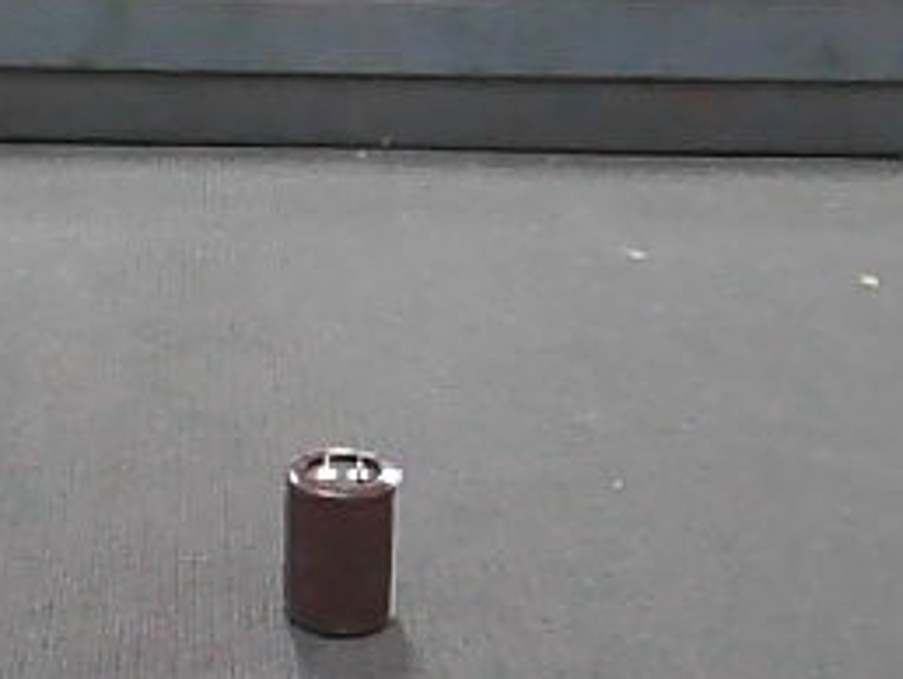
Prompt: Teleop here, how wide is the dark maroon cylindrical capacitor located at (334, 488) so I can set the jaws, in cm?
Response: roughly 2.7cm

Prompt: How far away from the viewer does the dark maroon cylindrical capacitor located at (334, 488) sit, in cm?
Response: About 43.1cm.

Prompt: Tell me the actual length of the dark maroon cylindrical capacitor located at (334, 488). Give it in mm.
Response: About 48mm.

